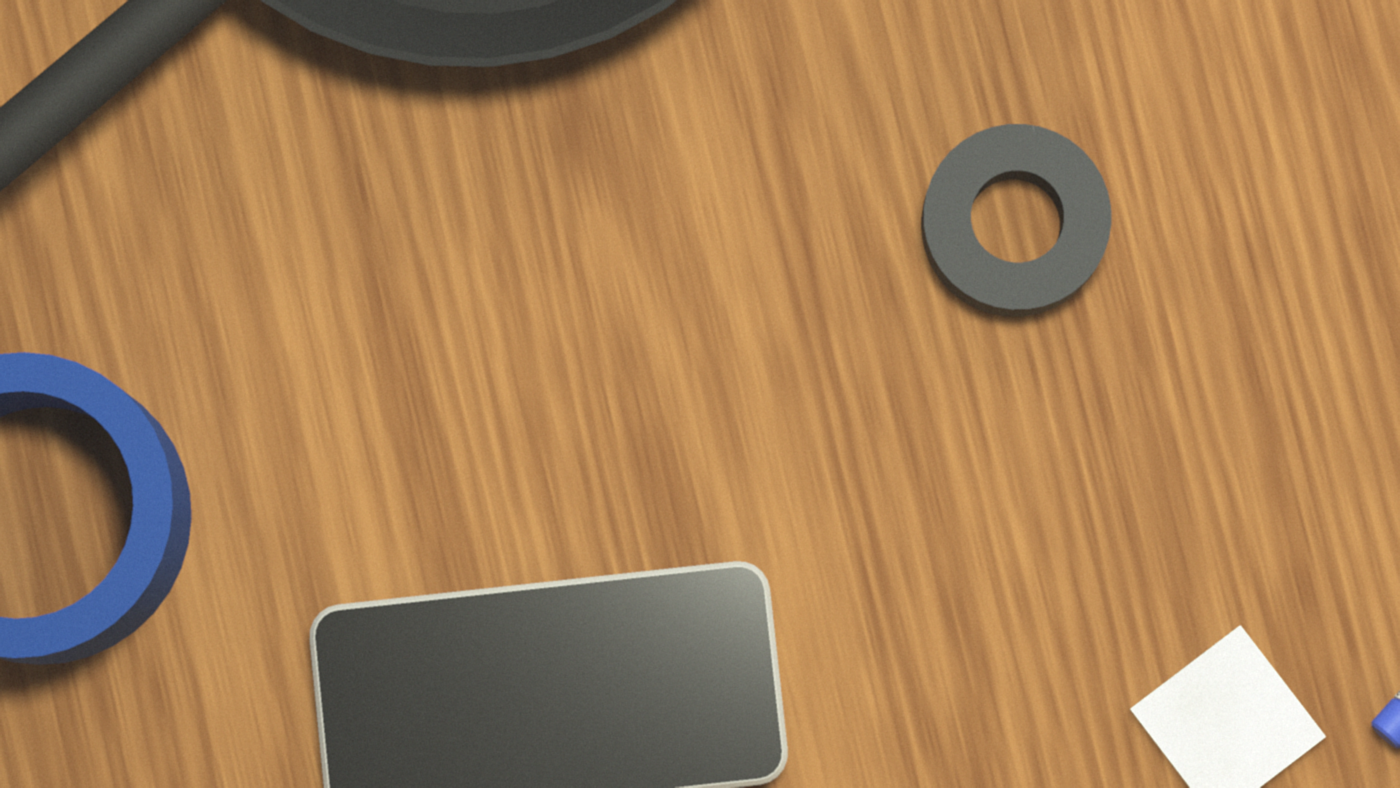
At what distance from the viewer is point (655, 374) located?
1386 millimetres

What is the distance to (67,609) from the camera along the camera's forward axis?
4.363ft

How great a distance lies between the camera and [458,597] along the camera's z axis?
1369 mm

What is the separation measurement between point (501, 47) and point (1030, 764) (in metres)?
0.30

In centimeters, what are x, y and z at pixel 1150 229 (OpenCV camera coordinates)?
(15.6, -5.7, 139.1)

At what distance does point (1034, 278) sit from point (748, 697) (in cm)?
17.3

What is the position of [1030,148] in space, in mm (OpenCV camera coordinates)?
(113, -84, 1375)

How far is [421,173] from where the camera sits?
1.40 metres

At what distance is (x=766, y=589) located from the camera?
4.493 ft

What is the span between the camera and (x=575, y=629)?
1.37 metres

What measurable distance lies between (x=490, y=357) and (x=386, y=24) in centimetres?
12.0

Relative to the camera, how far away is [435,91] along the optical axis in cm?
139.8

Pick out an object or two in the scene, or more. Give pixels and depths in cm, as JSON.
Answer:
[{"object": "phone", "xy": [555, 685], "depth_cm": 136.6}]

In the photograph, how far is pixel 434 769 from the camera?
1363 mm

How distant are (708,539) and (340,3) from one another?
8.81 inches
